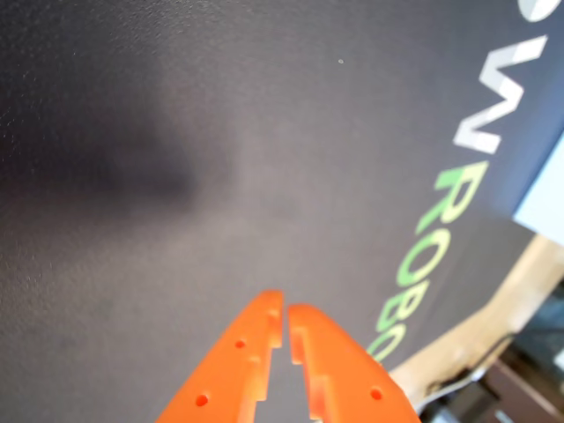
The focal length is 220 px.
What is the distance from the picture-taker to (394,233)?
14.49 inches

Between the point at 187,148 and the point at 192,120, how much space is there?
0.87 inches

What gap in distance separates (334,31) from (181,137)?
161mm

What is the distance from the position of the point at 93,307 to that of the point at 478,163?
60.0 centimetres

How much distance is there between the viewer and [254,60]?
17.0cm

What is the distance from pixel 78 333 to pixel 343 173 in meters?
0.312

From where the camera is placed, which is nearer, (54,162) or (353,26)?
(54,162)

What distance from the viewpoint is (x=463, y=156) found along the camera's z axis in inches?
14.41

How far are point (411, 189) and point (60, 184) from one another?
409 millimetres

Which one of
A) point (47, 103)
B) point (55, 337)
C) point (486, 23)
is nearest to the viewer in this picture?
point (47, 103)

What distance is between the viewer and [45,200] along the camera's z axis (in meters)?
0.147

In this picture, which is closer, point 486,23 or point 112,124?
point 112,124

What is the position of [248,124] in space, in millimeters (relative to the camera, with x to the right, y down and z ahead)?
(-24, -75, 188)

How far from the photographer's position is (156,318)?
226 millimetres

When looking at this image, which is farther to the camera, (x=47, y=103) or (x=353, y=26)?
(x=353, y=26)

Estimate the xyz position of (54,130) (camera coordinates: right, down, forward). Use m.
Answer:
(-0.140, -0.051, 0.135)

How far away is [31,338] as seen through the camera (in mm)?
179

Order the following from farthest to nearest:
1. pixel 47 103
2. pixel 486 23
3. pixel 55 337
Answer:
pixel 486 23 → pixel 55 337 → pixel 47 103

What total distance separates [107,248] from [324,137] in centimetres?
22.4

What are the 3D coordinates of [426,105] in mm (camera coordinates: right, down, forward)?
(195, -137, 278)

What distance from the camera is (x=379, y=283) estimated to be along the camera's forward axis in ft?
1.371

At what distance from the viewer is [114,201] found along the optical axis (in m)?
0.166

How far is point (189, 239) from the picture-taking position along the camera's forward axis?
20.7 cm
